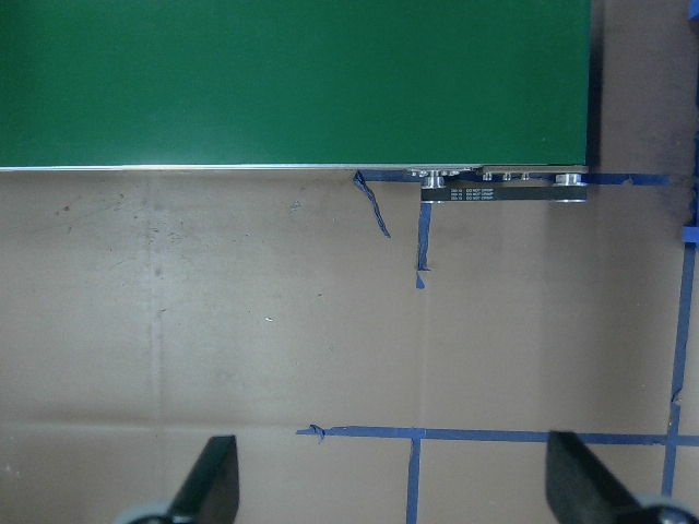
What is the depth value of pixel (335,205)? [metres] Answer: 0.459 metres
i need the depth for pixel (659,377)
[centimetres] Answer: 46.4 centimetres
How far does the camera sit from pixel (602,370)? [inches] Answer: 18.3 inches
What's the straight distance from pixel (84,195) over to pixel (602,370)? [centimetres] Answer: 50.2 centimetres
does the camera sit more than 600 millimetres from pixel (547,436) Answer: Nope
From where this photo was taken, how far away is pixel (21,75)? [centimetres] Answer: 38.9 centimetres
